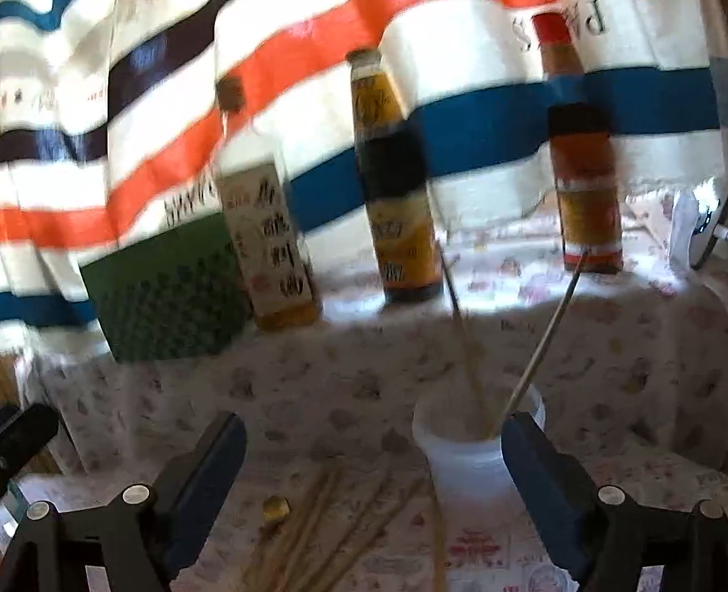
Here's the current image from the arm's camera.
In the real scene, the surface at [391, 7] and the surface at [544, 567] are separated by 441 millimeters, point to point.
As the crow flies, the surface at [299, 2] to the surface at [224, 85] is 111 millimeters.
In this photo, of the surface at [299, 2] and the surface at [202, 179], the one closer to the camera is the surface at [299, 2].
The surface at [460, 121] and the surface at [202, 179] are 310 millimeters apart.
The picture puts the surface at [470, 127] at a depth of 259 millimeters.
Seen from the camera, the surface at [460, 121] lies at a depth of 260 millimeters.
Looking through the camera, the surface at [391, 7] is about 245 millimeters away.
